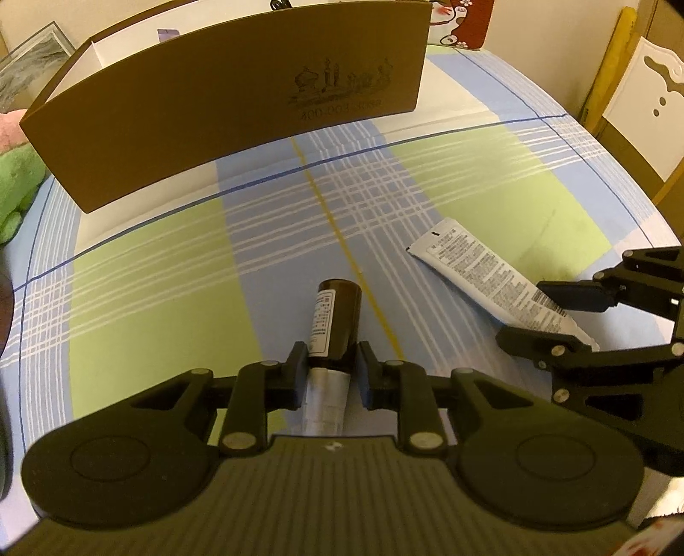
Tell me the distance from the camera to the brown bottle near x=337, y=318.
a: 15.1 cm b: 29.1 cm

a

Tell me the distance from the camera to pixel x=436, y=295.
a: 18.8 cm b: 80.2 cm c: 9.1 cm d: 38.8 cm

a

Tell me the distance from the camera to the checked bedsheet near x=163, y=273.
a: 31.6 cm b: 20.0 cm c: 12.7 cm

b

